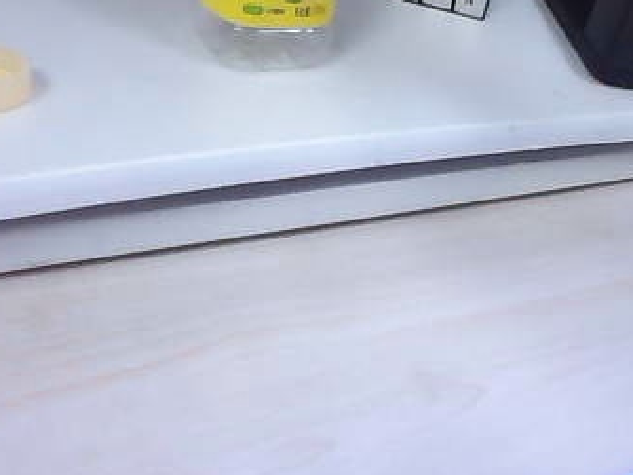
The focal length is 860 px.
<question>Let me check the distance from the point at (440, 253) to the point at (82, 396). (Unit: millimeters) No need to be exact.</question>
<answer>approx. 172 millimetres</answer>
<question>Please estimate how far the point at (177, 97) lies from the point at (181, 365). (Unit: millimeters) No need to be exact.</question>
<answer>approx. 114 millimetres</answer>
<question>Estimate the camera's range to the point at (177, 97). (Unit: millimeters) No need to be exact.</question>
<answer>approx. 373 millimetres</answer>
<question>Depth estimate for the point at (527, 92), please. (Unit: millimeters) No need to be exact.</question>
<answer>approx. 427 millimetres</answer>
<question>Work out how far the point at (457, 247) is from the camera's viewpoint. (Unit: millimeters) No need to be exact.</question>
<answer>approx. 412 millimetres</answer>
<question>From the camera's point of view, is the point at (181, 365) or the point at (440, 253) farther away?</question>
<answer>the point at (440, 253)</answer>
